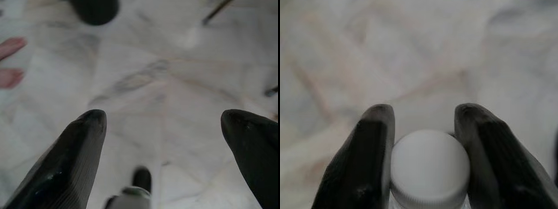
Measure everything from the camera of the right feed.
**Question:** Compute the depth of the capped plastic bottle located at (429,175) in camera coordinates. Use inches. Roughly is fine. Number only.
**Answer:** 3

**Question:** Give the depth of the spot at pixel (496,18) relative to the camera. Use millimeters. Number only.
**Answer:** 662

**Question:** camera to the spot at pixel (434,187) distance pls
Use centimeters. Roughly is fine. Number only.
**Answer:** 8

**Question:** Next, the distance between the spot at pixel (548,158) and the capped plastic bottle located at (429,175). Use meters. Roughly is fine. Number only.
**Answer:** 0.63

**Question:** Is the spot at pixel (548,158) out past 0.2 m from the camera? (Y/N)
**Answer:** Y

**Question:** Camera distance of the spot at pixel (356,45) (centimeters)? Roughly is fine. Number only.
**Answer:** 73

